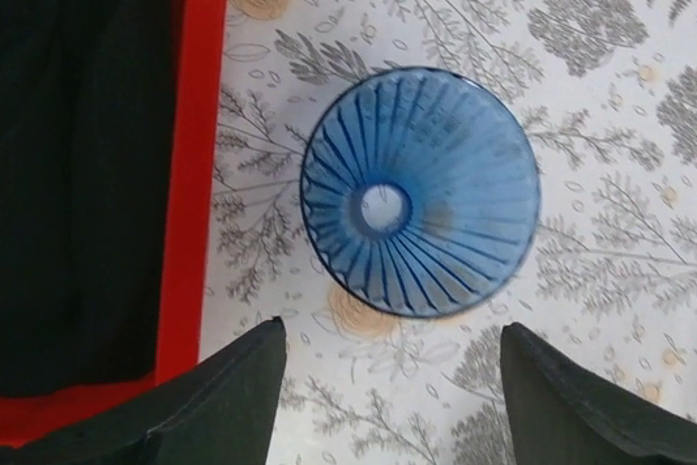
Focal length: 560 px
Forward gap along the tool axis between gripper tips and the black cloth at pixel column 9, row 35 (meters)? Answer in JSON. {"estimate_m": 0.110}
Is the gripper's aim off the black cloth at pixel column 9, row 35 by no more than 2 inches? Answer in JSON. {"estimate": false}
